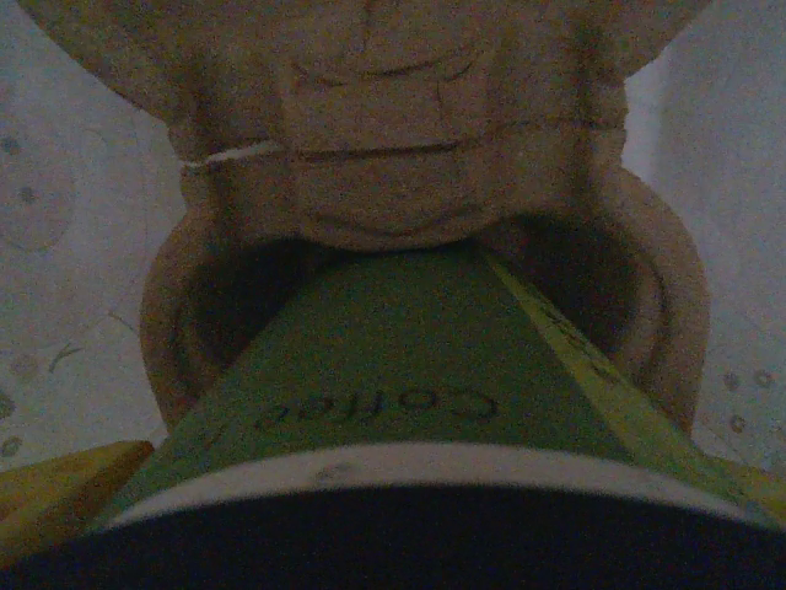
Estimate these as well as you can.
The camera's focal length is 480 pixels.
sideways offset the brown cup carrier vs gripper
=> right by 6 mm
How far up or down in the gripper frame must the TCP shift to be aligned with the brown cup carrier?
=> up by 61 mm
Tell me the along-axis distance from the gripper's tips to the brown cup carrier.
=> ~22 mm
